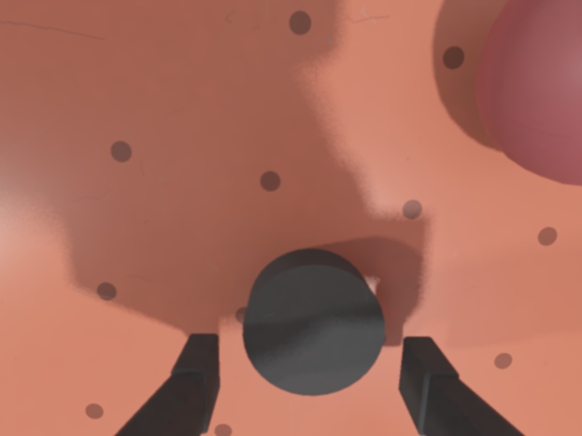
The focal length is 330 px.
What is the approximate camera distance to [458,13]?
99 millimetres

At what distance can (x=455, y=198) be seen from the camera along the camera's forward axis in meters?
0.11

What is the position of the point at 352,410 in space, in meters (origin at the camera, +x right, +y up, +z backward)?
(0.023, -0.072, -0.124)

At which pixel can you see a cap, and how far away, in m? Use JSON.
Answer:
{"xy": [312, 323], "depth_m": 0.098}

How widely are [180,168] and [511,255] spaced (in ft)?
0.38

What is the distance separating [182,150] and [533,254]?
12.3 cm

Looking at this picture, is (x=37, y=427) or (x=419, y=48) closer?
(x=419, y=48)

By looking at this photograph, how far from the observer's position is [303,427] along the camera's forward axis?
0.12m

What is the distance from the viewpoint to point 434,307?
11.7 cm

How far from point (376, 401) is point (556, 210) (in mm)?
92

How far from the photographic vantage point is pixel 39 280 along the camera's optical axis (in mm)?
112

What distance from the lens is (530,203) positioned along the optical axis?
4.34 inches

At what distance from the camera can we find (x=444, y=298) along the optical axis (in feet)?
0.38

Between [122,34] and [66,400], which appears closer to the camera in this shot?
[122,34]

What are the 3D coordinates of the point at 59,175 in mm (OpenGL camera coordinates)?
(-74, 13, -105)

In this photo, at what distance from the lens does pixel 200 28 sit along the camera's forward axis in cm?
9.8

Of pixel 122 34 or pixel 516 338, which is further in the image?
pixel 516 338

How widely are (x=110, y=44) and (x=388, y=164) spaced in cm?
9.2
